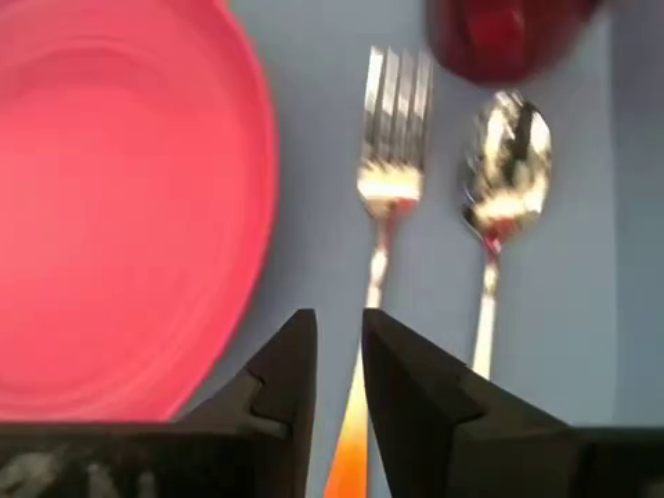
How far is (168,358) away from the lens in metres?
0.186

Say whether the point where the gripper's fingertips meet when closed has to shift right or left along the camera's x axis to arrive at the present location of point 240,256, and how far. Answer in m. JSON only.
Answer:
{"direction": "left", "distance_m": 0.041}

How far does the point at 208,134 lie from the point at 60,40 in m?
0.101

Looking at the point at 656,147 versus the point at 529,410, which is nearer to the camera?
the point at 529,410

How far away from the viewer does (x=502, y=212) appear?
0.609 ft

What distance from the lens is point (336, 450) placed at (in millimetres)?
184

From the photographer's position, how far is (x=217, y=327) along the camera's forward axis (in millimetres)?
178

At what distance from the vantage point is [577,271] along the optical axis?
0.183m

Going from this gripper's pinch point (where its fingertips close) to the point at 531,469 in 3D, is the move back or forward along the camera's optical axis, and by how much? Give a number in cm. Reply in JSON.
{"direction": "back", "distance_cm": 6.5}

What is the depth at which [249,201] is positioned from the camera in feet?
0.615

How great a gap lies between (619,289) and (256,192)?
0.480ft

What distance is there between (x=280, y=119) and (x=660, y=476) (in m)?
0.196

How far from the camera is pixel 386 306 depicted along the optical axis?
0.626 ft

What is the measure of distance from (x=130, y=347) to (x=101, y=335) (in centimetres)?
1.8

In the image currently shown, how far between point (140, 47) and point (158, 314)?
0.128 meters

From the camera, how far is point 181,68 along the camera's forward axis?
0.207 metres

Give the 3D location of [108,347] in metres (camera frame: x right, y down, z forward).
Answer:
(-0.102, 0.045, 0.199)

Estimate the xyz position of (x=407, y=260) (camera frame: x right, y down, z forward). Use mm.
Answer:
(31, 5, 193)

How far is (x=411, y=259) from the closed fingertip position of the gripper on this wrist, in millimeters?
90

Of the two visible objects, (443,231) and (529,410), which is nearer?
(529,410)

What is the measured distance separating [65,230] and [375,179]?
15.2 cm

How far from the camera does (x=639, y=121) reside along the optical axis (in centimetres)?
18.7

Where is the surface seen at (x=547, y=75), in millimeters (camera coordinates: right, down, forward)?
(92, -74, 199)

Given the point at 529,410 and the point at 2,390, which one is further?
the point at 2,390

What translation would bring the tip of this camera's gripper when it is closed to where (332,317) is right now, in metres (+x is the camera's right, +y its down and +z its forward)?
(-0.003, 0.010, 0.081)
